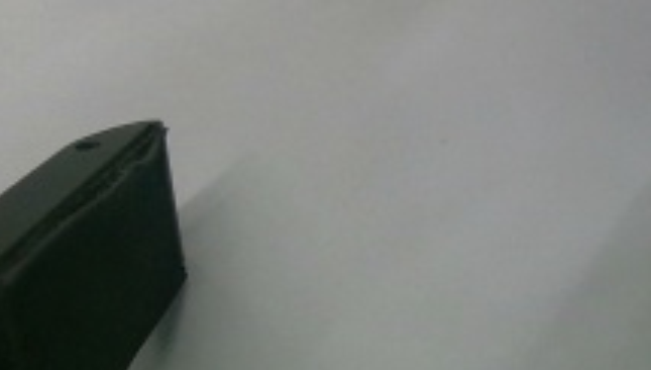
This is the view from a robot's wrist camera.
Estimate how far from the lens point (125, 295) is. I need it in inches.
3.3

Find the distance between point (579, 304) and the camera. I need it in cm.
9.2

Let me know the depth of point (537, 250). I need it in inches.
3.8

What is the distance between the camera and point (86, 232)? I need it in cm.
7.6

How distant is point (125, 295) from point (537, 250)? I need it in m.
0.057

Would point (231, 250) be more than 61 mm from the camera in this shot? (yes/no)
yes

